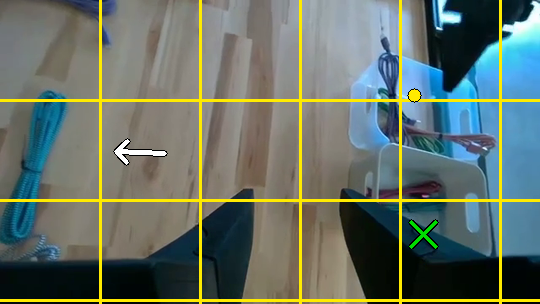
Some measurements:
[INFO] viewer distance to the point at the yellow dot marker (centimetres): 51.7
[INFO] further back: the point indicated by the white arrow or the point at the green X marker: point indicated by the white arrow
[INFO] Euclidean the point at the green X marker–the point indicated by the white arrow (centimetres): 36.2
